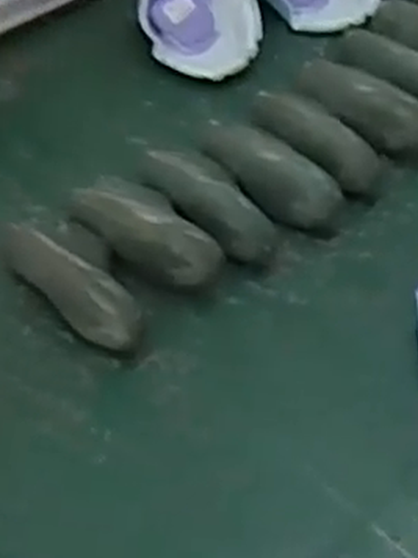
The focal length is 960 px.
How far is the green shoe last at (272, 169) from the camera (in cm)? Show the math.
Edges: (204, 129), (334, 219)
True size ~ 15.6 cm
Apparent size = sqrt((334 - 204)**2 + (219 - 129)**2) = 158 px
Depth = focal length * true size / apparent size = 960 * 15.6 / 158 = 94.8 cm
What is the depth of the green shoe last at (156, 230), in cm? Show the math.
Edges: (77, 188), (213, 279)
True size ~ 14.9 cm
Apparent size = sqrt((213 - 77)**2 + (279 - 188)**2) = 164 px
Depth = focal length * true size / apparent size = 960 * 14.9 / 164 = 87.2 cm
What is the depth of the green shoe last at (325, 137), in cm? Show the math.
Edges: (258, 94), (377, 186)
True size ~ 15.4 cm
Apparent size = sqrt((377 - 258)**2 + (186 - 94)**2) = 150 px
Depth = focal length * true size / apparent size = 960 * 15.4 / 150 = 98.6 cm
